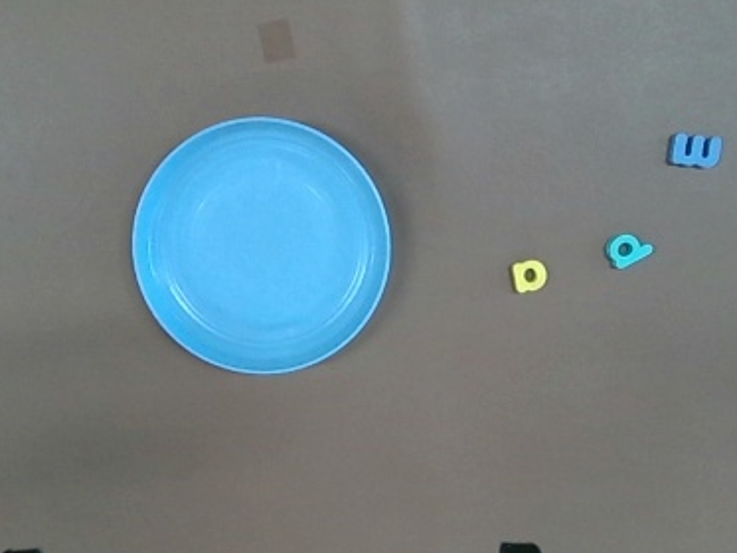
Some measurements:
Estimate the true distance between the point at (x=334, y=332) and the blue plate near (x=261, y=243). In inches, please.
3.6

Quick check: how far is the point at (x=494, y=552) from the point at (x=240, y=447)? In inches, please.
9.1

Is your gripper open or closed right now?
It looks open

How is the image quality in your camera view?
The picture is a little soft and grainy, with fairly dim but usable lighting.

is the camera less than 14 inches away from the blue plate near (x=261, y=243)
No

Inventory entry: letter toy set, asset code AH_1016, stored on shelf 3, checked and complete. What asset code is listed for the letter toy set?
AH_1016

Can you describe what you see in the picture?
A round blue plate sits on a brownish surface, with three small letter-shaped pieces in yellow, teal and blue to its right.

